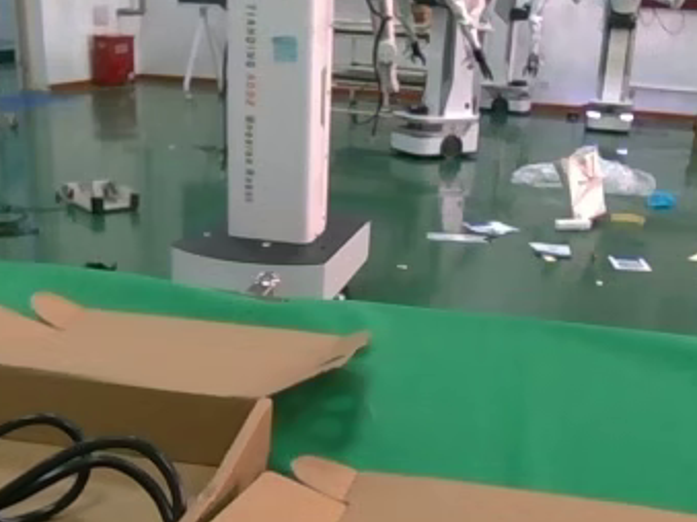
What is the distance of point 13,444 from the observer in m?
0.528

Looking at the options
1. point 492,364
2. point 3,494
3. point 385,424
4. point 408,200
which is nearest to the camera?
point 3,494

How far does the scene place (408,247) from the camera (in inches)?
144.09

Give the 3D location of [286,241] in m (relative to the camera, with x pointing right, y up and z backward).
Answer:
(-0.201, 0.063, -2.704)

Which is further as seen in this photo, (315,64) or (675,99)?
(675,99)

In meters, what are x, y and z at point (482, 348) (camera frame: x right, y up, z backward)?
(0.117, -0.077, -0.700)

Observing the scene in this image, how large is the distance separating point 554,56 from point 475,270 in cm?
400.8

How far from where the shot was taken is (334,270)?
8.532 feet

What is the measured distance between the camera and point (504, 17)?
6.797m

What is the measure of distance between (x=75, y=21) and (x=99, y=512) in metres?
7.043

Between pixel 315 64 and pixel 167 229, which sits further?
pixel 167 229

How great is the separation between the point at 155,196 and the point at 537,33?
12.764ft

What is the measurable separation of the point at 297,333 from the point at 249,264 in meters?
1.805

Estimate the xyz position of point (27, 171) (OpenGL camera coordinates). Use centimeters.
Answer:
(-183.2, 50.9, -475.3)

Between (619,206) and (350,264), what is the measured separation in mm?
2381

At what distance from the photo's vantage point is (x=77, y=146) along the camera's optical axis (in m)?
5.447

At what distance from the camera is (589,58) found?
6.729 meters

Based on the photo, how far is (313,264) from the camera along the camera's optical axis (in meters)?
2.503

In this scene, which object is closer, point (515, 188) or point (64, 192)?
point (64, 192)

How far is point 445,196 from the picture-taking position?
15.158ft

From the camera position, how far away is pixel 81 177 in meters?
4.700

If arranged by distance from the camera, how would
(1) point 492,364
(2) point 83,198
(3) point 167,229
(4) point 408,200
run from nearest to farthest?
(1) point 492,364
(3) point 167,229
(2) point 83,198
(4) point 408,200

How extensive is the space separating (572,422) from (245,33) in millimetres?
2176
